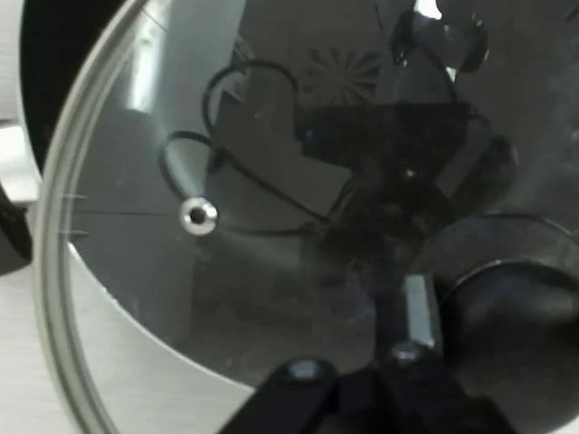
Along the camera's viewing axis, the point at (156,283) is 22.4 cm out.
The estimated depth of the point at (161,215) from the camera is 21.8 cm.
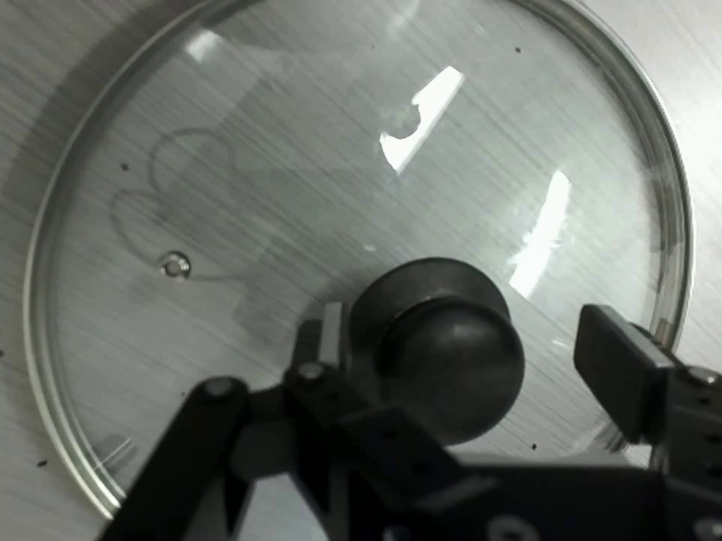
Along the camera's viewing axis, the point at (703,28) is 21.5 cm out.
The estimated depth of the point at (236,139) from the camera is 18.4 cm.
